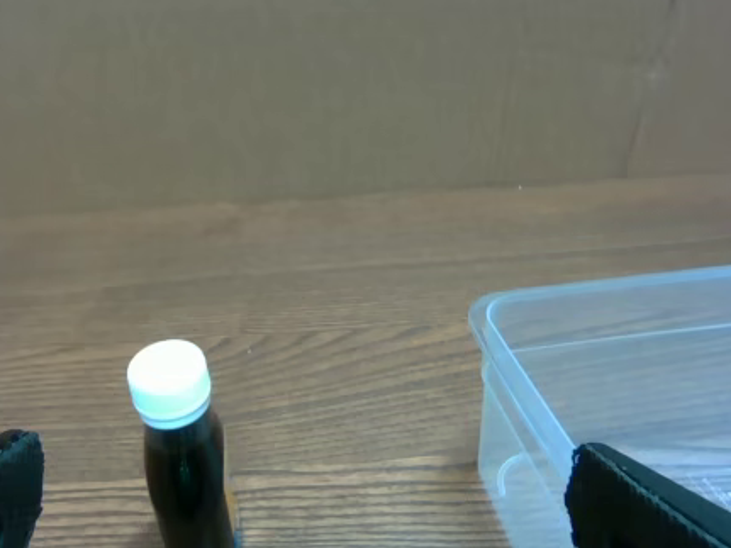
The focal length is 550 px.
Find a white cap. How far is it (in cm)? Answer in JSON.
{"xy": [168, 367], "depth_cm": 20.1}
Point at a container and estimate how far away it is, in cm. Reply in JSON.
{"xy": [677, 367], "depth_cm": 28.6}
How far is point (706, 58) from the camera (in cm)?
54.9
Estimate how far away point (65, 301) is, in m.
0.46
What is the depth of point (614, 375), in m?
0.28
